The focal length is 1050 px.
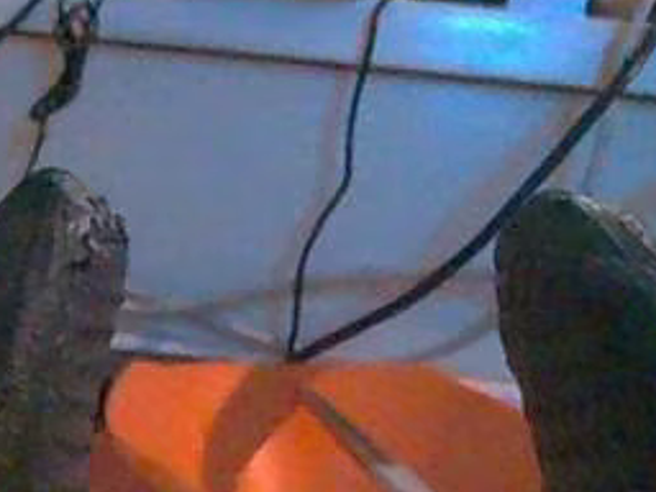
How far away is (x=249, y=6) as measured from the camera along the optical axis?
1.711ft

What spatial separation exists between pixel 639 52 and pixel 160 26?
0.775 ft

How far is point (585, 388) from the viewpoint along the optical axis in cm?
8.5

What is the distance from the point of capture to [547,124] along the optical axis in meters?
0.54

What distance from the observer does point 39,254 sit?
0.08 m

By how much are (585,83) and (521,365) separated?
0.45 m

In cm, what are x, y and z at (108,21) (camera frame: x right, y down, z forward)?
(-11.5, -11.7, 52.8)

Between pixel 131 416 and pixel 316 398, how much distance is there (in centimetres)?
8.8

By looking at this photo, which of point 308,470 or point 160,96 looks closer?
point 308,470

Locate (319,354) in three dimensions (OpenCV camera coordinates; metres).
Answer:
(-0.006, 0.052, 0.507)

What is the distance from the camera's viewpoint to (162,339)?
550mm

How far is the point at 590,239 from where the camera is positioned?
3.60 inches

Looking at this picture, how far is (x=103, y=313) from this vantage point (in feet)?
0.30

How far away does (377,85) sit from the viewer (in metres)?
0.54

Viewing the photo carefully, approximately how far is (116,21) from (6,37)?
6.2 centimetres

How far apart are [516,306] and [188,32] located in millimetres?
450

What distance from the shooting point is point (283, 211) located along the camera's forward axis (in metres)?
0.55

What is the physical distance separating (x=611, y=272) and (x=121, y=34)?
1.565ft

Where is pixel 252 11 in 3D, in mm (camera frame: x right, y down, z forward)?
(-39, -120, 523)
